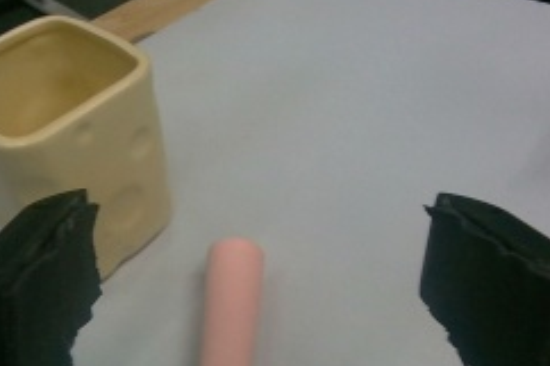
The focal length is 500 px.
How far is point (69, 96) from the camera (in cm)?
27.6
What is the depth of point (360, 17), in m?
0.442
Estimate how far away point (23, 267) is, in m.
0.070
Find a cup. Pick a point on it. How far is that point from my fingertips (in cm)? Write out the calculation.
Where the fingertips would meet: at (255, 240), depth ≈ 11.4 cm
Cup: at (42, 101), depth ≈ 27.1 cm
Ahead = object depth - fingertip depth = 27.1 - 11.4 = 15.7 cm
Right of the fingertips ≈ -10.4 cm
Down from the fingertips ≈ -6.6 cm
Distance = √(ahead² + right² + down²) = √(15.7² + (-10.4)² + (-6.6)²) = 20.0 cm
